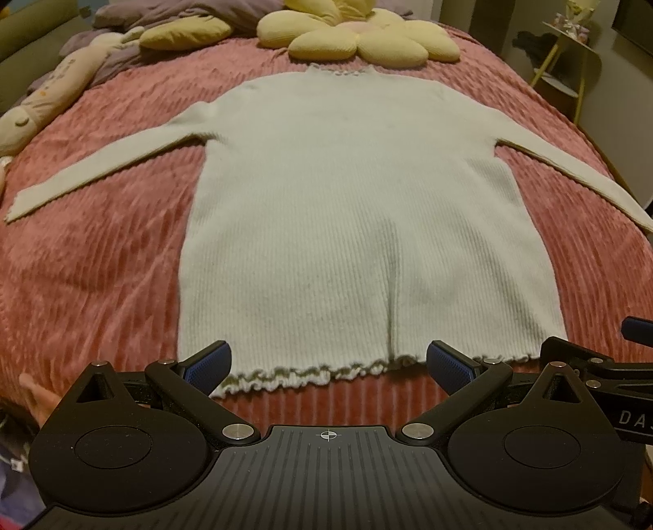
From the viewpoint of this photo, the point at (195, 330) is 229 mm away.
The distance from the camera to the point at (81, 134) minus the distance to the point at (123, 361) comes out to 217 mm.
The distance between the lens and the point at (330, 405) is 216 mm.
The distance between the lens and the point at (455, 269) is 266 mm.
